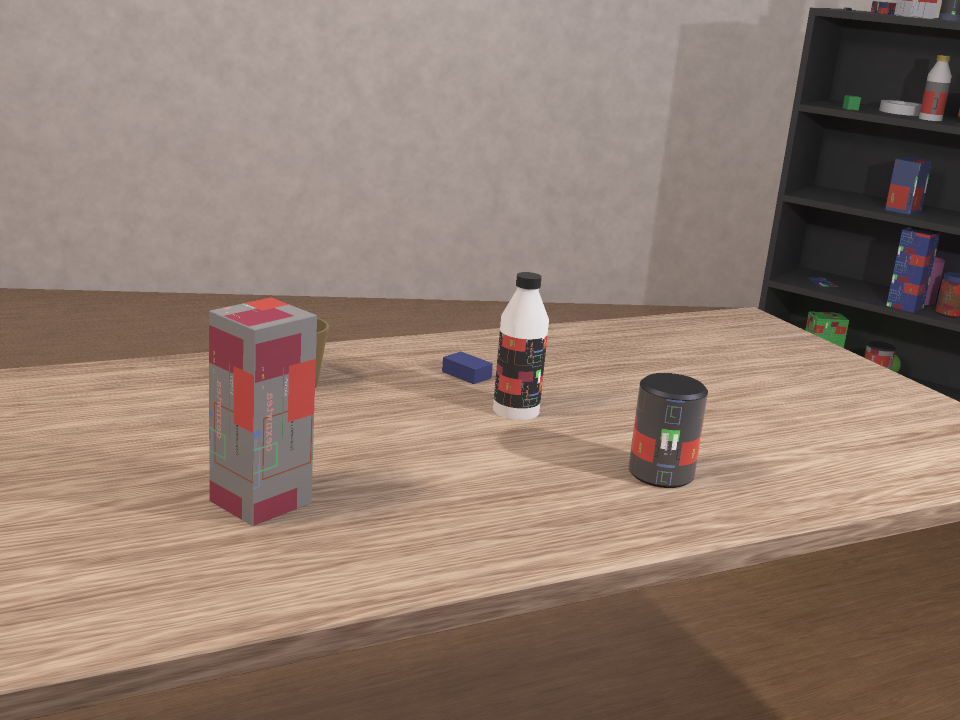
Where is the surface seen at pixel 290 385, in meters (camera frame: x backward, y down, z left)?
(-1.062, 0.024, 0.179)

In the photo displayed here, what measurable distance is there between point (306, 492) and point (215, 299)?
121.89 inches

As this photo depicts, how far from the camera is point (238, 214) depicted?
406.9cm

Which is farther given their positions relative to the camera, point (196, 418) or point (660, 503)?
point (196, 418)

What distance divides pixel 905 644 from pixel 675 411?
54.99 inches

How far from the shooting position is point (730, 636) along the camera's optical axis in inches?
89.74

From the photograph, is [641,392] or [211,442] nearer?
[211,442]

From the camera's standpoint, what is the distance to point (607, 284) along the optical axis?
173.35 inches

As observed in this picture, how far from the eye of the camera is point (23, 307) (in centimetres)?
384.2

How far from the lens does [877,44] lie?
2960 mm

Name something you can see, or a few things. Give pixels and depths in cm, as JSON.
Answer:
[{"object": "can", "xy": [667, 429], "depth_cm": 120.2}, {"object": "box", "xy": [261, 408], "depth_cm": 104.2}]

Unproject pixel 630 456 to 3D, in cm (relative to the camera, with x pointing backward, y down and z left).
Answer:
(-125.2, 10.8, -16.8)

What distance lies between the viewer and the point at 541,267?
14.216 feet

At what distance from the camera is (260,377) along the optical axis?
1.030 meters

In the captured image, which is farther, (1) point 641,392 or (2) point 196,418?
(2) point 196,418

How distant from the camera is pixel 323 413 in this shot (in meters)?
1.348

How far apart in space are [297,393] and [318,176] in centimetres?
310.5

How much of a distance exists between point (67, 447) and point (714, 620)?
1.526 meters
